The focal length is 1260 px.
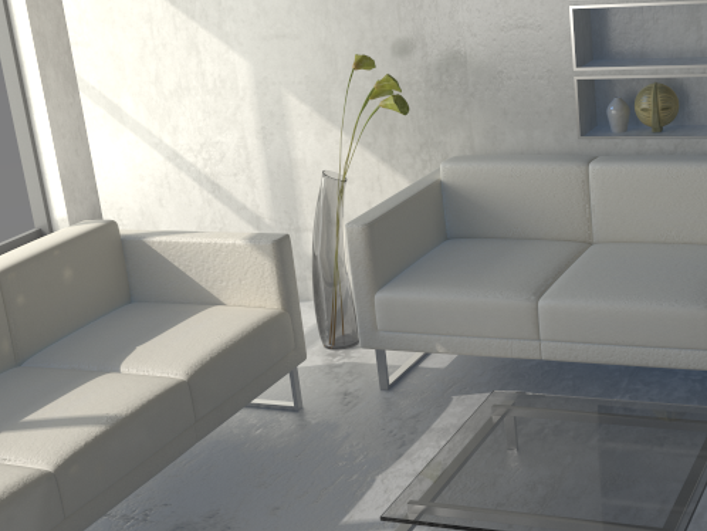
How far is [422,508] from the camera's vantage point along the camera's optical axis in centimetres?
307

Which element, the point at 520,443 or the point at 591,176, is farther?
the point at 591,176

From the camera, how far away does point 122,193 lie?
18.4 feet

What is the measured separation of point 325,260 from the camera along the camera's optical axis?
463 centimetres

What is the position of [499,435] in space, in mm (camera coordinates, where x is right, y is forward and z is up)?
(395, 3405, -462)

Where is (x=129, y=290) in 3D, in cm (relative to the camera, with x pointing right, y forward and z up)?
(-75, 438, -8)

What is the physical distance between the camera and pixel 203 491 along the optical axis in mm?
3744

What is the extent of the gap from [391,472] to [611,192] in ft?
4.30

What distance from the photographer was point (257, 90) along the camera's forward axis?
202 inches

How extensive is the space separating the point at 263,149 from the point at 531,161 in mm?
1254

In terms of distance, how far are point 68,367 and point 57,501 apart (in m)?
0.73

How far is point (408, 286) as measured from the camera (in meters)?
4.14

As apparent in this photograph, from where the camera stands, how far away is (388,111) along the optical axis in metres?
4.88

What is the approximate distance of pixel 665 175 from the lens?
165 inches

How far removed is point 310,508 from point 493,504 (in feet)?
2.29

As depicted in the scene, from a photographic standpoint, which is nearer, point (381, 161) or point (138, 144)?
point (381, 161)

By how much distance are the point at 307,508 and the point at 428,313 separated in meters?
0.84

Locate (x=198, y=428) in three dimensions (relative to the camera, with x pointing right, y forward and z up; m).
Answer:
(-0.44, 3.70, -0.47)

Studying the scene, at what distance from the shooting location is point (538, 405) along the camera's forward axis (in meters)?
3.56

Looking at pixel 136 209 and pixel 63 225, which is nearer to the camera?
pixel 136 209

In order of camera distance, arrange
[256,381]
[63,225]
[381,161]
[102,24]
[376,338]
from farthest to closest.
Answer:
[63,225], [102,24], [381,161], [376,338], [256,381]

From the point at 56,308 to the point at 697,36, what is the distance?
94.3 inches

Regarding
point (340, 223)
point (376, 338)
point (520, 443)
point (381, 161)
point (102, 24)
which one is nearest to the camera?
point (520, 443)
